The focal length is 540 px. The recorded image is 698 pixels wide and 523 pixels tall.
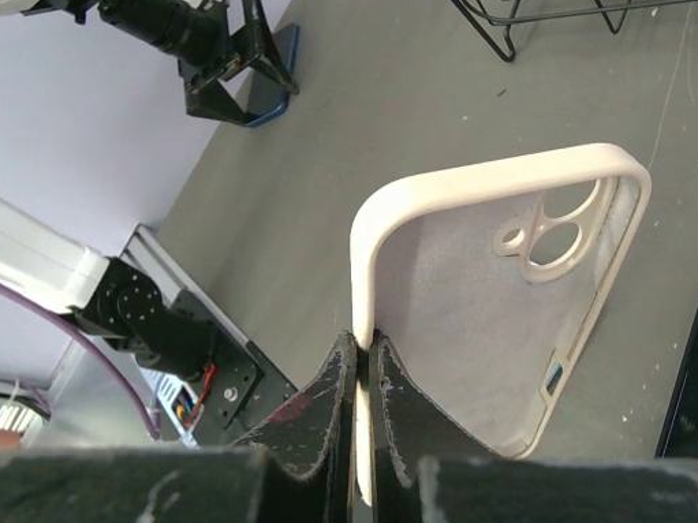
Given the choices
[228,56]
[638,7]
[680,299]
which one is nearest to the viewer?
[680,299]

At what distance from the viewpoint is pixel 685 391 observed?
27.9cm

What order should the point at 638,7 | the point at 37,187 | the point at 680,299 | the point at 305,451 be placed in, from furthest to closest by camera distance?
the point at 37,187, the point at 638,7, the point at 680,299, the point at 305,451

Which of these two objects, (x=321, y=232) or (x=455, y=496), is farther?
(x=321, y=232)

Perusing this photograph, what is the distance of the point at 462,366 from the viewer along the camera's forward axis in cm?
16.8

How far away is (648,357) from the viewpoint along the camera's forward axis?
0.306 meters

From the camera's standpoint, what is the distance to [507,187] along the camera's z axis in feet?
0.378

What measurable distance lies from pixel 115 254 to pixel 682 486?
85.8 cm

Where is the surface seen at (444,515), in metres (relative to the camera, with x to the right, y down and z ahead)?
(0.006, 0.015, 0.031)

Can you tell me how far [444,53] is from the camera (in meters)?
0.513

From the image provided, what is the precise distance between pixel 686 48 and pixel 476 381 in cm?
32.4

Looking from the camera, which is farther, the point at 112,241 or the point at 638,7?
the point at 112,241

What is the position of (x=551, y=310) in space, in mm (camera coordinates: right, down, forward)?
(63, 15, 164)

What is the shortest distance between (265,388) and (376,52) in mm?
372

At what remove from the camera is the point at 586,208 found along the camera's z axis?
14.3 centimetres

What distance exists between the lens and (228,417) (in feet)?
1.701

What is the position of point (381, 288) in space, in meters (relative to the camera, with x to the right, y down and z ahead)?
(0.008, 0.007, 0.132)

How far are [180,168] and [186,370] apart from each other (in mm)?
365

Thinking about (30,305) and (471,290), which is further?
(30,305)

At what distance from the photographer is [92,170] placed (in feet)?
2.426

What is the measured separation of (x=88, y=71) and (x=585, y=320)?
0.706m

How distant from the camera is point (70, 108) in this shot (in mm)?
696

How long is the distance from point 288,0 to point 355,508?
0.811m
